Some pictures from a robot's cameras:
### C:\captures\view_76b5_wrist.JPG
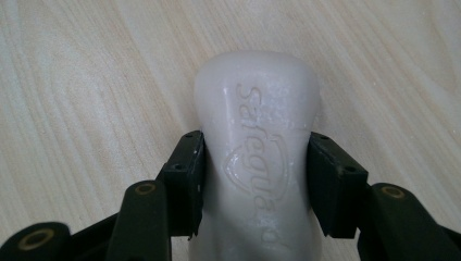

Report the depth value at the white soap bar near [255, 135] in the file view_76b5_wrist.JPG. 7 cm.
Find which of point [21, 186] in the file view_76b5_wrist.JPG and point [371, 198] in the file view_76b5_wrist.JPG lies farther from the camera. Point [21, 186] in the file view_76b5_wrist.JPG.
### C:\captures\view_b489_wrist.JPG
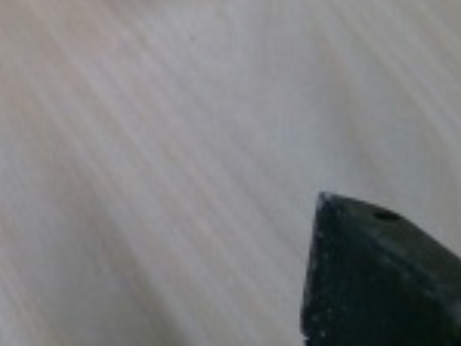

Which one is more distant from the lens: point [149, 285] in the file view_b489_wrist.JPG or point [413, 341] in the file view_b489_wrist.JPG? Point [149, 285] in the file view_b489_wrist.JPG.
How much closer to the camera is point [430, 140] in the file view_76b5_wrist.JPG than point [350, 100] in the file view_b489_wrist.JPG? 6 cm.
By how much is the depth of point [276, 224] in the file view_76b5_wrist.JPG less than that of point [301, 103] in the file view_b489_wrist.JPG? 11 cm.
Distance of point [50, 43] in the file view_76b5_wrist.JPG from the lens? 12 cm.
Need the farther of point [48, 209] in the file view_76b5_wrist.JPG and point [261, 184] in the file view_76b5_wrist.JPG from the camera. Point [48, 209] in the file view_76b5_wrist.JPG.
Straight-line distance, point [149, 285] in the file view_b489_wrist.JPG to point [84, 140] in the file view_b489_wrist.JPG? 4 cm.
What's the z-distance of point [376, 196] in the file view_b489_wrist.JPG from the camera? 18 cm.
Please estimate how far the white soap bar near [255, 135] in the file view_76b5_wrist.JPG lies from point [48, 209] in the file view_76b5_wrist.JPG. 10 cm.
